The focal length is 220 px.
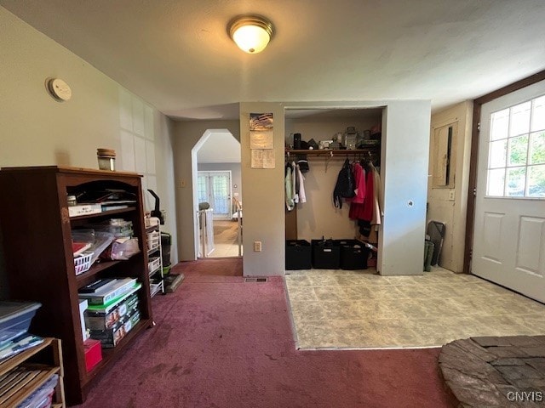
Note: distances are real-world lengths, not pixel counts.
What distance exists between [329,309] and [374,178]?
185 cm

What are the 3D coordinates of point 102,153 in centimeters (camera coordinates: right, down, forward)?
(-115, -34, 147)

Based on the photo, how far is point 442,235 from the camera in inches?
122

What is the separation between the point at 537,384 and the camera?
48.4 inches

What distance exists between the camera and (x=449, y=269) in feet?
9.87

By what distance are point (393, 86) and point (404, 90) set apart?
0.21 meters

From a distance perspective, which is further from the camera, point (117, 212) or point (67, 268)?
point (117, 212)

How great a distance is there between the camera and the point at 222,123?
11.1 ft

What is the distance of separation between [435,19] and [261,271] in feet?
9.11

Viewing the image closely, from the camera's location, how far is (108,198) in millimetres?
1477

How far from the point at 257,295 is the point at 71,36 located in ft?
8.43

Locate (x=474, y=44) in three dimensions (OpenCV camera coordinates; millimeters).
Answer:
(1465, -1157, 1583)

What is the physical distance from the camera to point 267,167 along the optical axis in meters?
2.73

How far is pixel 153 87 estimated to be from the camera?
7.31 feet

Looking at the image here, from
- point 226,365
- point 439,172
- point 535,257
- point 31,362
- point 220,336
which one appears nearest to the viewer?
point 31,362

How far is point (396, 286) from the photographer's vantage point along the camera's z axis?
8.34 ft

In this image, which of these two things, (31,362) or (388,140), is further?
(388,140)

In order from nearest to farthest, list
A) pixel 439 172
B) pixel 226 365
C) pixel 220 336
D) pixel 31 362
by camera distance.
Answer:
pixel 31 362
pixel 226 365
pixel 220 336
pixel 439 172

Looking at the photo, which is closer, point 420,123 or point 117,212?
point 117,212

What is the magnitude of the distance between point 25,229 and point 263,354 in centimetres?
156

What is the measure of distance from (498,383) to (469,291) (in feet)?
4.63

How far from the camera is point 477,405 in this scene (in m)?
1.12

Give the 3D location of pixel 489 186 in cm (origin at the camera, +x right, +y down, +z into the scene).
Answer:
(261, -21, 263)
